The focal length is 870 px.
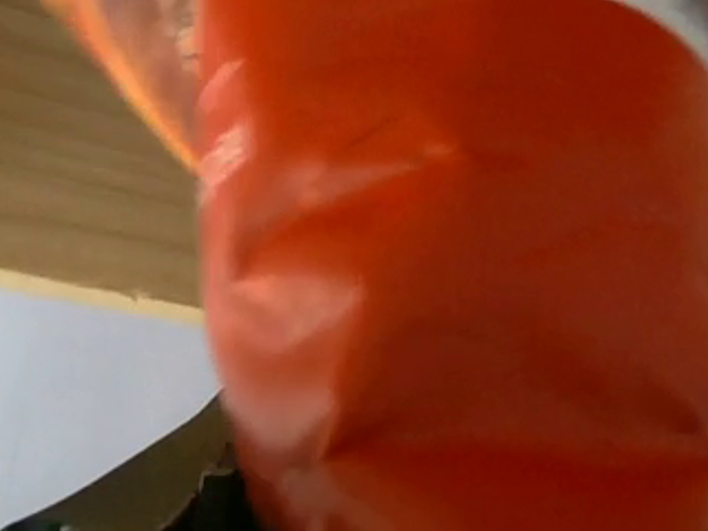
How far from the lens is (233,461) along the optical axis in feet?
0.319

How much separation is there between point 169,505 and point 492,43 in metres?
0.052

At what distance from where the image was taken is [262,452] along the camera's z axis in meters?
0.074

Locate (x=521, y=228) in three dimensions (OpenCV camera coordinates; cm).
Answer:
(1.3, -0.3, 6.7)

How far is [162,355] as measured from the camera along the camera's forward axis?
1.897 feet

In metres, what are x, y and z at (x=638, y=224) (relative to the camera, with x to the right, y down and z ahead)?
(0.023, -0.003, 0.069)

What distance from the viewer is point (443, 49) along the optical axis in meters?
0.072

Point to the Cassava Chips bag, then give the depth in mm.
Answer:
(461,293), 66 mm

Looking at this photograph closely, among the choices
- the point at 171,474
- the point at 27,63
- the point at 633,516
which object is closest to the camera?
the point at 633,516

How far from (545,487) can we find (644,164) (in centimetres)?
2.7

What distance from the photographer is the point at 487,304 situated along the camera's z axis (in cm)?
6.6

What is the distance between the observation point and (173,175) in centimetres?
35.1

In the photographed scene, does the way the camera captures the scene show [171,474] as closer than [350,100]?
No

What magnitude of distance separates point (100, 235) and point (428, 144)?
27.7 cm

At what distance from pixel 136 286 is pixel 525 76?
0.881 feet

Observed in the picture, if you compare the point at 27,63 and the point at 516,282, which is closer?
the point at 516,282

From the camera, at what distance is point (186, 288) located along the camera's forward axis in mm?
328

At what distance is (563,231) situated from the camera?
67 millimetres
